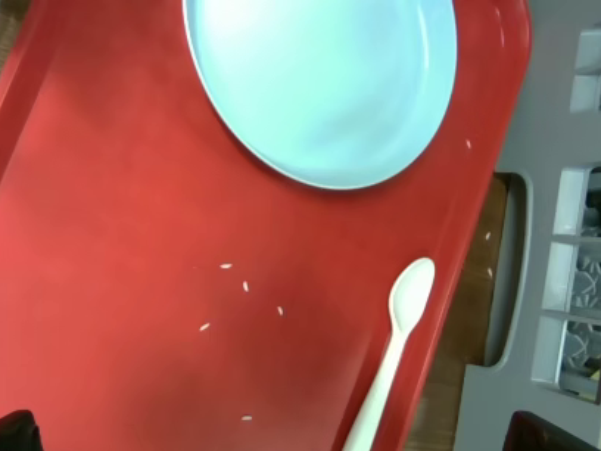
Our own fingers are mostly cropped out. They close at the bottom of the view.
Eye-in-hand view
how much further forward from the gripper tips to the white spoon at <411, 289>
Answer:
21.9 cm forward.
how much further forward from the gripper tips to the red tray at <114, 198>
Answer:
16.7 cm forward.
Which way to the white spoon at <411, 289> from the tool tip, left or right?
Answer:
For the white spoon at <411, 289>, it's right.
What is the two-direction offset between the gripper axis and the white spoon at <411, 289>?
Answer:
The gripper should go 9.4 cm right and 8.8 cm down.
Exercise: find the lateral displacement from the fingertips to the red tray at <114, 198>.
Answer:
Maybe 8.4 cm left.
